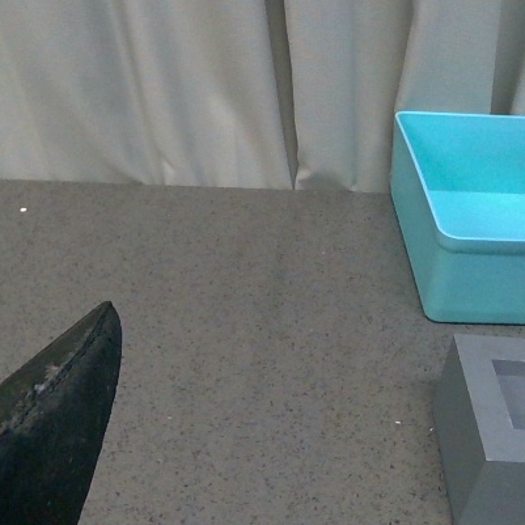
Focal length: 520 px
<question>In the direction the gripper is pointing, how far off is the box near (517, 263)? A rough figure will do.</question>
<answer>Still 10 inches.</answer>
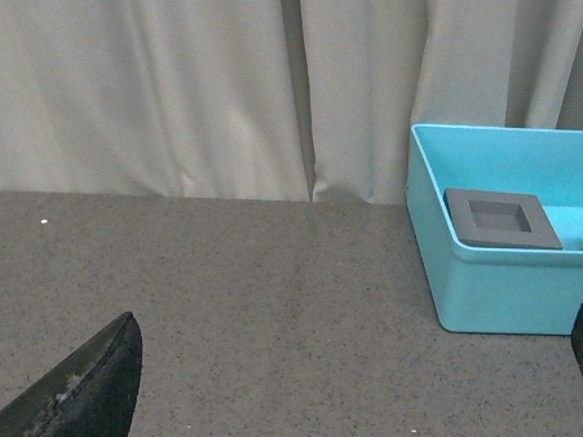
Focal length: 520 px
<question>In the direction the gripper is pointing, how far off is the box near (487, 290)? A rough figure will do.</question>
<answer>Still 11 inches.</answer>
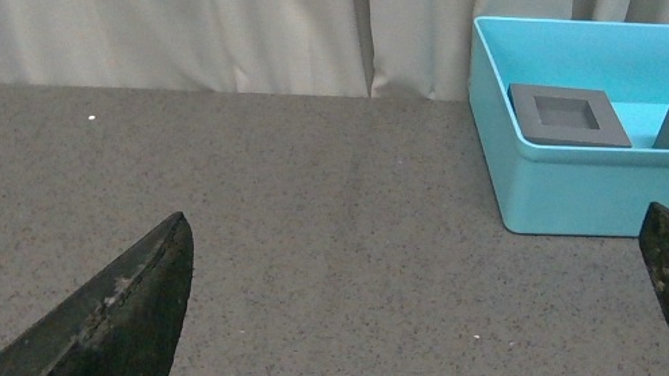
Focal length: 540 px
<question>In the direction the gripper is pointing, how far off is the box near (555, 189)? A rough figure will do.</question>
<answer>Still 11 inches.</answer>
